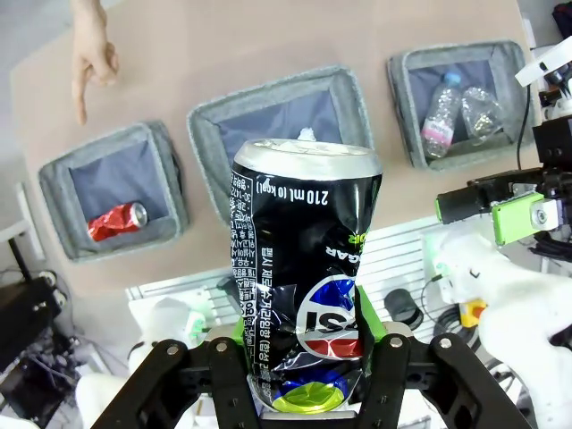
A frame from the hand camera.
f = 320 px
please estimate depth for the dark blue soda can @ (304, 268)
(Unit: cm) 10.6 centimeters
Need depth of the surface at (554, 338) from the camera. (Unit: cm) 42.8 centimeters
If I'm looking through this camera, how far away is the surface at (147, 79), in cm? 54.2 centimeters
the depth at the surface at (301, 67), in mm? 546 millimeters
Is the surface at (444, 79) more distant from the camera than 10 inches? yes
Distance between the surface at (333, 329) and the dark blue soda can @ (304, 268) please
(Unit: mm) 27 millimeters
